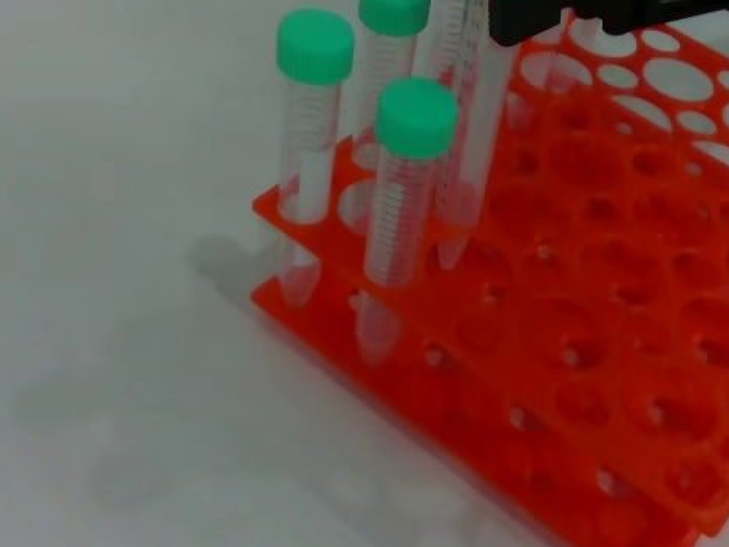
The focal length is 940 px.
- Is the camera more than 200 mm away from point <456, 438>? Answer yes or no.
= Yes
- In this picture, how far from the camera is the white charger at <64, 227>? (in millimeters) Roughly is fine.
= Not in frame
- Let me know the depth of the orange-red test tube rack at <641, 322>. (in millimeters) Roughly is fine.
= 296
- Give an estimate of the distance between point <666, 498> and point <680, 404>. (in millimeters) Roughly is fine.
= 46
